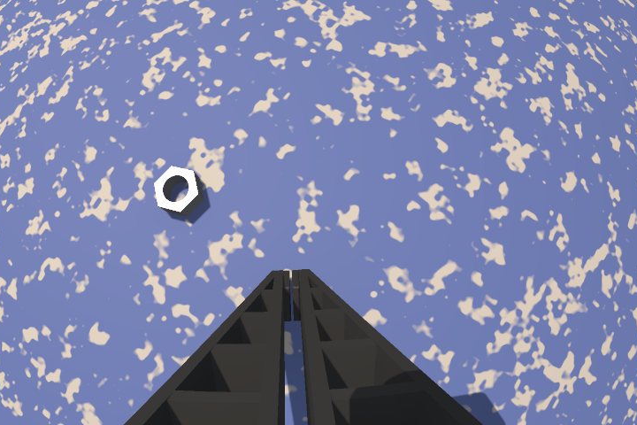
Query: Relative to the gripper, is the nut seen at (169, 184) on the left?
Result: yes
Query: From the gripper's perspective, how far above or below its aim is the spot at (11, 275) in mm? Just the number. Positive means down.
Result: 6
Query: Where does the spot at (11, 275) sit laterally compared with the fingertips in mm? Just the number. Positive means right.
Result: -126
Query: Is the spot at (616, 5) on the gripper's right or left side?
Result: right
